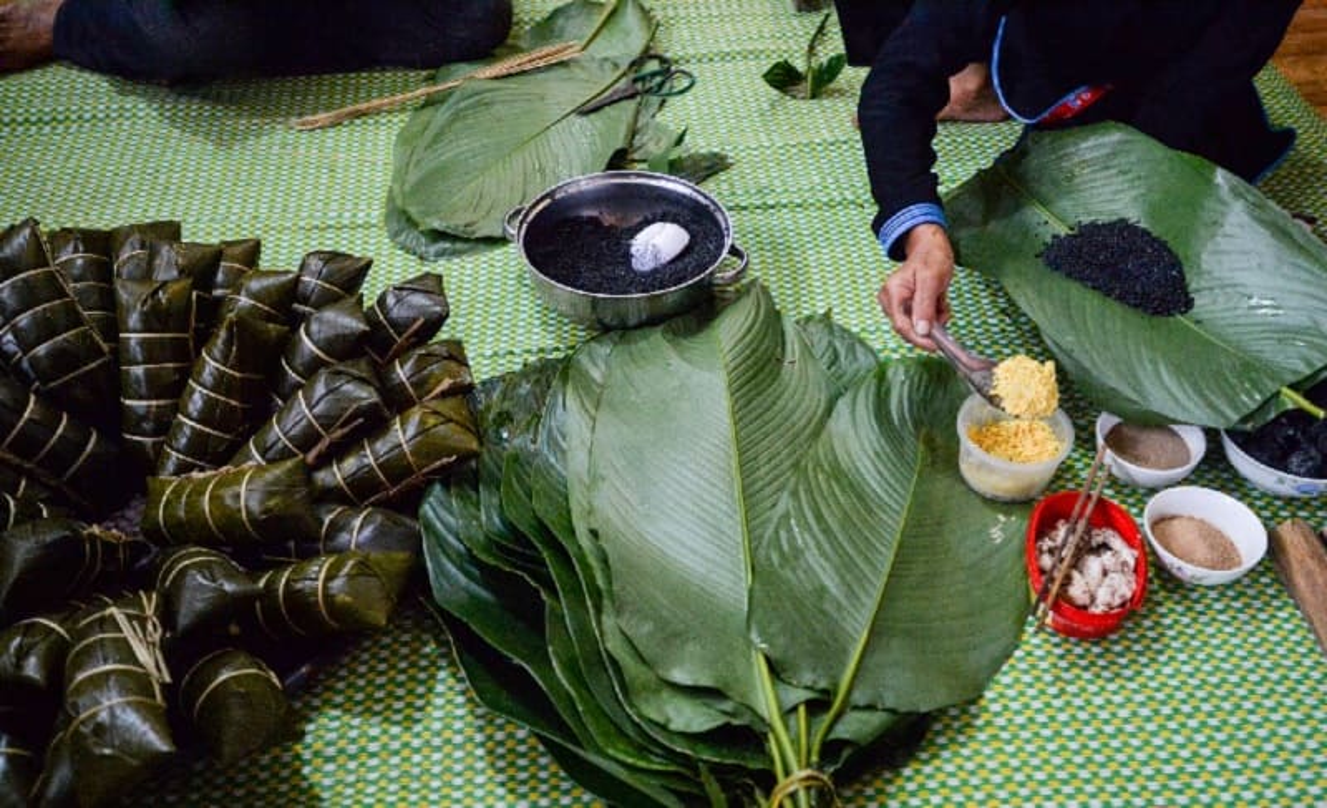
The Euclidean distance from the red plastic basket at (x=1097, y=520) to the folded leaf bundle at (x=153, y=360) measures 88 centimeters.
For the red plastic basket at (x=1097, y=520), the width is 11 centimeters.
Regardless of how they appear in the image, the bigger of the metal pot at (x=622, y=211) and the folded leaf bundle at (x=153, y=360) is the metal pot.
Between the folded leaf bundle at (x=153, y=360) and the metal pot at (x=622, y=211), the more distant from the lens is the metal pot.
The estimated width of the white ceramic bowl at (x=1213, y=516) is 12 centimeters.
distance from the metal pot at (x=622, y=211) to the white ceramic bowl at (x=1213, y=516) is roughly 69 centimeters
The breadth of the folded leaf bundle at (x=153, y=360) is about 7 centimeters.
